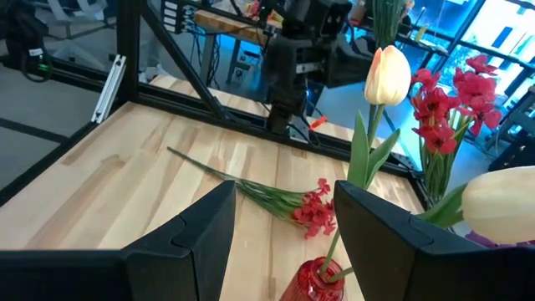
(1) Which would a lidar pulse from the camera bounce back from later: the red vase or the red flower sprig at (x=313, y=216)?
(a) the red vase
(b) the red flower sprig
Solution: b
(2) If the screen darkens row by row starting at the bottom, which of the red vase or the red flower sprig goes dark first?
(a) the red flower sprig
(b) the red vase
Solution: b
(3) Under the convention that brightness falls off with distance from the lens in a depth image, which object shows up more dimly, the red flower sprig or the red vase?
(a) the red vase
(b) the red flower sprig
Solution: b
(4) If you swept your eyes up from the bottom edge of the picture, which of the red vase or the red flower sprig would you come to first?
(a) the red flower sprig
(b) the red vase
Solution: b
